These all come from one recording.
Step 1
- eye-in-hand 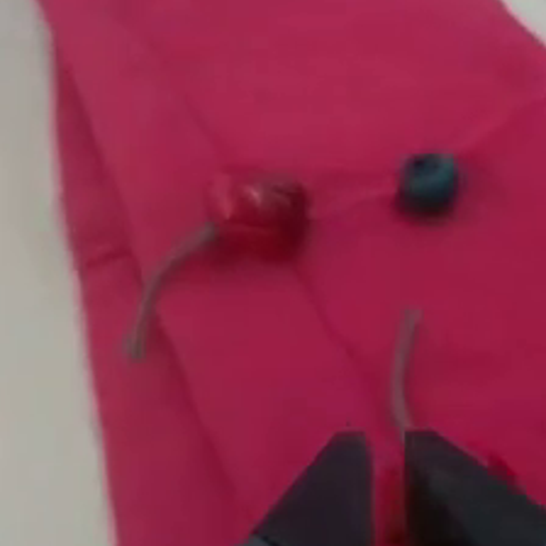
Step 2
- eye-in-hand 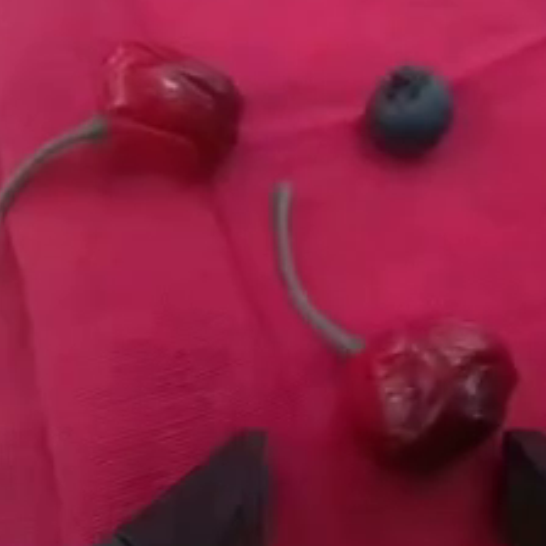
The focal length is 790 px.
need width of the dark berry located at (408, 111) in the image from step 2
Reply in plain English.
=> About 1.3 centimeters, judging by the image.
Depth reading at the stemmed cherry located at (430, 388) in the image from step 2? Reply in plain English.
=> The camera is 10.6 centimeters from the stemmed cherry located at (430, 388) in the image from step 2.
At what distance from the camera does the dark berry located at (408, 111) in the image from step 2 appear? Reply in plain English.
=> 13.4 centimeters or so.
